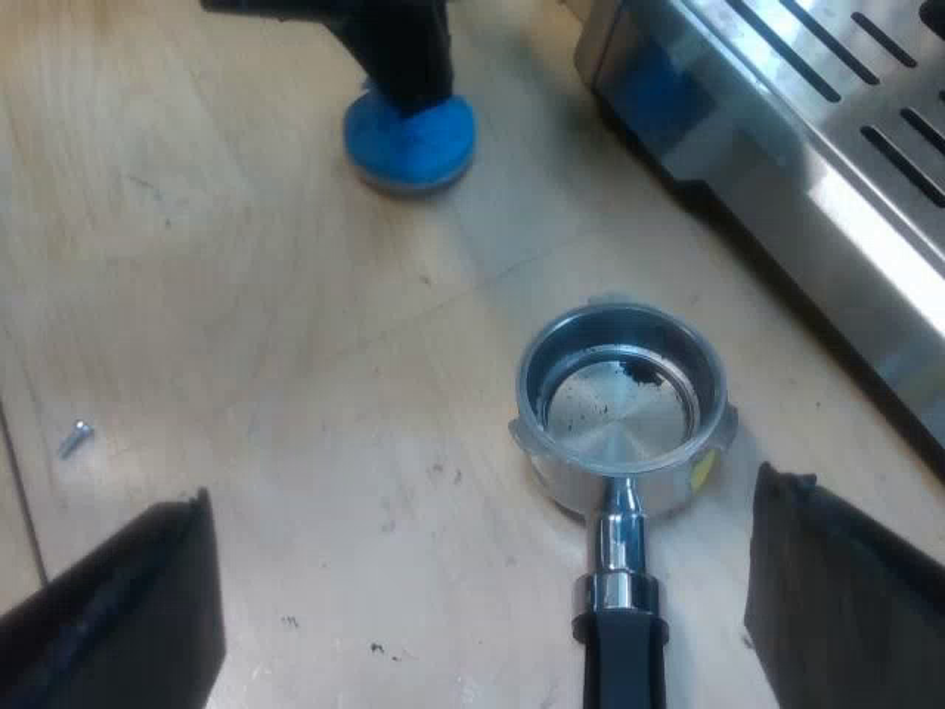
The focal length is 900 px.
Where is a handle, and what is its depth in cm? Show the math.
Pixel: (625, 641)
Endpoints: (585, 659), (663, 659)
Apparent size = 663 - 585 = 78 px
Real size ≈ 2.0 cm
Depth = focal length · real size / apparent size = 900 · 2.0 / 78 = 23.1 cm
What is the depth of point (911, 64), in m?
0.290
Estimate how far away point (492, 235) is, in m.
0.333
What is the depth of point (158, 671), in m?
0.088
